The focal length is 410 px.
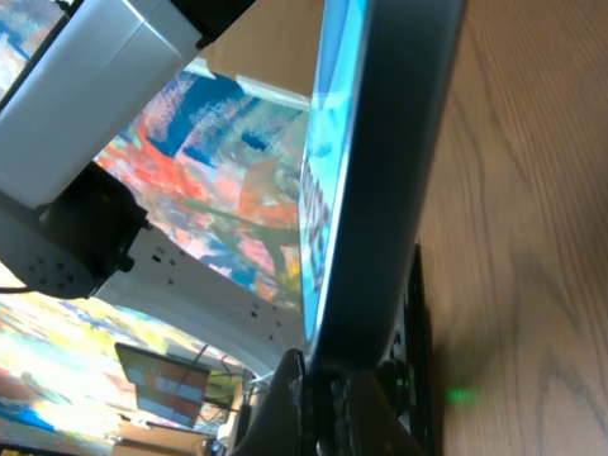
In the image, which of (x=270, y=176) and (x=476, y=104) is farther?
(x=270, y=176)

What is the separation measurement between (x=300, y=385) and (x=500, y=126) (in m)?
0.46

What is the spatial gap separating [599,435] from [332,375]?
27.1cm

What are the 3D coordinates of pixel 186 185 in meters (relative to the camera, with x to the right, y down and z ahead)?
(-0.310, -0.113, 1.091)

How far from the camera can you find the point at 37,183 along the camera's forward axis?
10.46 inches

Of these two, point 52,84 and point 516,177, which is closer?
point 52,84

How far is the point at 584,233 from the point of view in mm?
303

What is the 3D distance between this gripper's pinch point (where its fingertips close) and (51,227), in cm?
26.8

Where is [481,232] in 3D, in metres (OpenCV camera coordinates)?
(0.192, 0.005, 0.438)

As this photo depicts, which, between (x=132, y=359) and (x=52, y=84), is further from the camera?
(x=132, y=359)

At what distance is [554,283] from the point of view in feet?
1.05

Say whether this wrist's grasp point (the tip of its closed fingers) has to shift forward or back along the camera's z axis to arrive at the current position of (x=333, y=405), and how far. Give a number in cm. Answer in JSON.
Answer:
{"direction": "back", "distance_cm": 2.4}

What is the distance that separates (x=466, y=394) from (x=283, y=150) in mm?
706

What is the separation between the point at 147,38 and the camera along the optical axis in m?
0.20

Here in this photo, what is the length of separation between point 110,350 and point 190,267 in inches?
79.48

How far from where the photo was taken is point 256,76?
0.82m

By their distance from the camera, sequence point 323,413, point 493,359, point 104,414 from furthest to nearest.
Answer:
1. point 104,414
2. point 493,359
3. point 323,413

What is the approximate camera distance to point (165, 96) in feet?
2.93

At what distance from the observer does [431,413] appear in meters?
0.43

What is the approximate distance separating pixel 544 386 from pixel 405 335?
19.2cm

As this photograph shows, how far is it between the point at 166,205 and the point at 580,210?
1.04m

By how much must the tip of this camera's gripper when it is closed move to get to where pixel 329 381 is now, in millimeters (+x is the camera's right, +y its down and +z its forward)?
(4, -5, -17)

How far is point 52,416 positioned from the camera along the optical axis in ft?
9.88

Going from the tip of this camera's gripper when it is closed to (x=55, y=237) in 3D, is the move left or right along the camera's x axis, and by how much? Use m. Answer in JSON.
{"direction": "left", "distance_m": 0.177}

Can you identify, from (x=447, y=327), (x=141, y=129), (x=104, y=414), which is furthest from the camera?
(x=104, y=414)

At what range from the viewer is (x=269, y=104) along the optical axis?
0.88 metres

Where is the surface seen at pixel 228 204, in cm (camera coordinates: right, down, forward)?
(-20.6, -6.5, 113.2)
